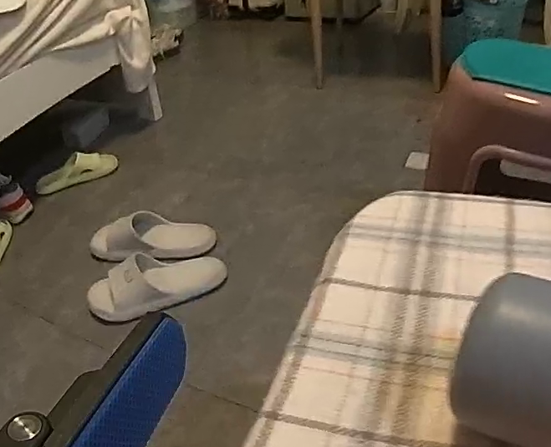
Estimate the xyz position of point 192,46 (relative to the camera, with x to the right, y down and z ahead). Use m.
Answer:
(-0.426, -0.835, 2.373)

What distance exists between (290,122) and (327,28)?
978 mm

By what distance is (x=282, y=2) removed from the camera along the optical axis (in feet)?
8.298

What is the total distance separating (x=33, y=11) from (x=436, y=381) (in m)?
1.303

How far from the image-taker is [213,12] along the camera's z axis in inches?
106.21

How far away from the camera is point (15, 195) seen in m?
1.292

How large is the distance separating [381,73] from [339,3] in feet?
1.297

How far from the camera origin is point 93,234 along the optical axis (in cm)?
123.9

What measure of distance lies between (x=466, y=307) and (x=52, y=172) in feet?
4.871

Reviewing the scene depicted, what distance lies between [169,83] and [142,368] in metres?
2.035

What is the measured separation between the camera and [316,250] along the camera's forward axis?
1.104 m

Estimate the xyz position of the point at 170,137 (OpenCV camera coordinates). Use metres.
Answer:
(-0.343, -0.265, 1.612)

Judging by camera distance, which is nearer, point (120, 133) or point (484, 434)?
point (484, 434)

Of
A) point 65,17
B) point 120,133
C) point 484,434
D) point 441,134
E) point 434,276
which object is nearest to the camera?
point 484,434

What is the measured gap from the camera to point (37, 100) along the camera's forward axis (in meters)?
1.245

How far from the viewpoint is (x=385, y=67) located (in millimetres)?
1897

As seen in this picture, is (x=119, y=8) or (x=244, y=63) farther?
(x=244, y=63)

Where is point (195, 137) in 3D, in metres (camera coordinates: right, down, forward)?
(-0.255, -0.261, 1.583)

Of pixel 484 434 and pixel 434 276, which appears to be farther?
pixel 434 276

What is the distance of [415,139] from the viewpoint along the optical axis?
1.427 m

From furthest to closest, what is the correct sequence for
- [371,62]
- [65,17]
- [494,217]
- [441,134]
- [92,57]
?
1. [371,62]
2. [92,57]
3. [65,17]
4. [441,134]
5. [494,217]

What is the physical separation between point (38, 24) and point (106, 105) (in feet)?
1.826

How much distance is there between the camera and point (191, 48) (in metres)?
2.349
